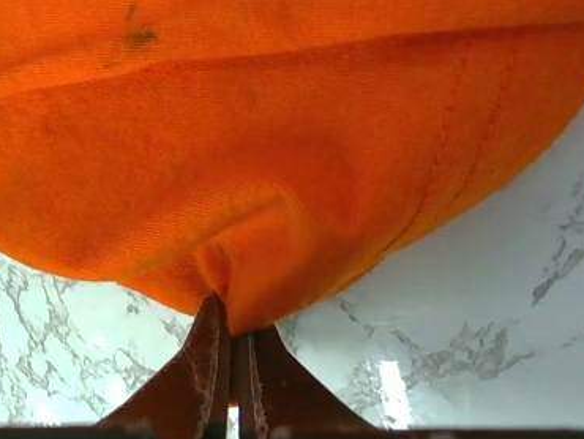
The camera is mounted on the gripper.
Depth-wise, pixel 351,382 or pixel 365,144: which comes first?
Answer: Depth-wise, of pixel 351,382 and pixel 365,144, the nearer is pixel 365,144.
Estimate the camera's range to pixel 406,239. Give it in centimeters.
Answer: The range from the camera to pixel 406,239 is 12 centimetres.
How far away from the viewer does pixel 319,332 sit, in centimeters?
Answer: The range from the camera to pixel 319,332 is 15 centimetres.
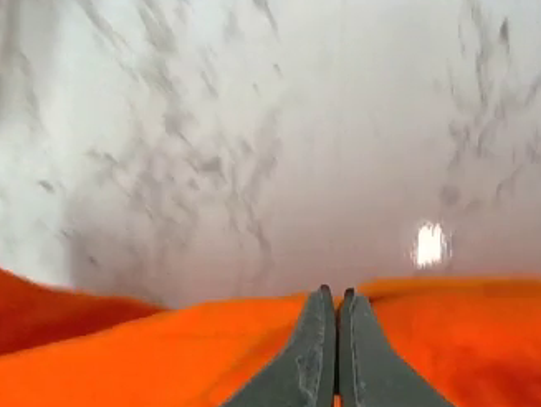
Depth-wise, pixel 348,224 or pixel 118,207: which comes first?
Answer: Depth-wise, of pixel 348,224 and pixel 118,207, the nearer is pixel 348,224.
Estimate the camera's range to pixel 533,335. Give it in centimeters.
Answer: The range from the camera to pixel 533,335 is 36 centimetres.
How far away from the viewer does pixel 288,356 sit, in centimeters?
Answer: The range from the camera to pixel 288,356 is 10 centimetres.
